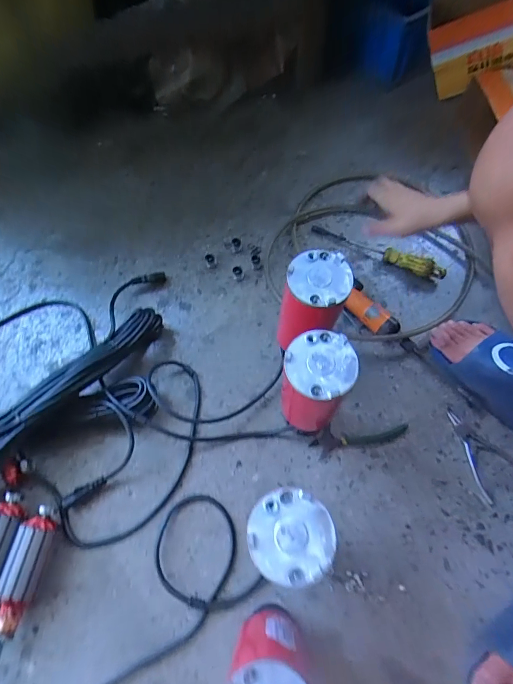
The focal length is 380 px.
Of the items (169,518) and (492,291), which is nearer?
(169,518)

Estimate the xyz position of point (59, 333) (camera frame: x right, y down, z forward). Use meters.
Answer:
(-0.366, -0.016, 0.700)

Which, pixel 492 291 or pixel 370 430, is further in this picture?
pixel 492 291

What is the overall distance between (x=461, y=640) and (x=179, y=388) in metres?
0.521

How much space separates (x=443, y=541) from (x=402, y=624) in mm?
121

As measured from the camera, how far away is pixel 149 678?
47.7cm

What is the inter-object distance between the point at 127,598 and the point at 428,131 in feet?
3.800

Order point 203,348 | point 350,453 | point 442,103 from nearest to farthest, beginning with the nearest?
point 350,453 → point 203,348 → point 442,103

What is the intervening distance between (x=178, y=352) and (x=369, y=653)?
1.656 ft

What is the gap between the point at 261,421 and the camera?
1.997 feet

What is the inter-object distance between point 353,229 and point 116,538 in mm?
693

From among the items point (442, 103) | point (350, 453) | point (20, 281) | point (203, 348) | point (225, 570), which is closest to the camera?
point (225, 570)

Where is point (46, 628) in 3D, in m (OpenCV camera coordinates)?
(-0.280, 0.382, 0.501)

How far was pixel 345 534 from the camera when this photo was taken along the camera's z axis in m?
0.534

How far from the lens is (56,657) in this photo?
19.25 inches

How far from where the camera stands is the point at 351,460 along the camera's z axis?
58.0 centimetres

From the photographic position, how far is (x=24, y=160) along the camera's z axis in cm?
95.7

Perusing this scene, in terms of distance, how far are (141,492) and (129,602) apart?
13.9 centimetres

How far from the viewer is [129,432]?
57.7 cm

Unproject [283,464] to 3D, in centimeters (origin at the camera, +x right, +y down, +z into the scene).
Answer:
(4.1, 19.0, 57.9)

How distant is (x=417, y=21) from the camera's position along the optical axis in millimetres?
964

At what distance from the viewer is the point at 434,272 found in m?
0.695

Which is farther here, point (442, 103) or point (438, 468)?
point (442, 103)
